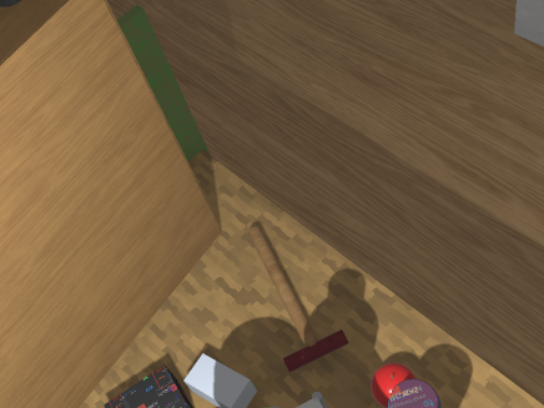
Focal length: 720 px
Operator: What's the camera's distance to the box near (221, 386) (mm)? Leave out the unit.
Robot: 1155
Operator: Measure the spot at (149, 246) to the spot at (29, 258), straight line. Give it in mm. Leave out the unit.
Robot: 250
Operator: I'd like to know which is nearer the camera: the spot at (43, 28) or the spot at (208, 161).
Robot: spot at (43, 28)
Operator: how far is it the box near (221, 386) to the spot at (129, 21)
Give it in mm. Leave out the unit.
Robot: 632
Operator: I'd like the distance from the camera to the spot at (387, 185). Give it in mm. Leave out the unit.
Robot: 2344
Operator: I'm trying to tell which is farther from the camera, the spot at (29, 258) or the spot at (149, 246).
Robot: spot at (149, 246)
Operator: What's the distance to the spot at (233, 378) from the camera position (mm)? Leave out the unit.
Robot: 1158
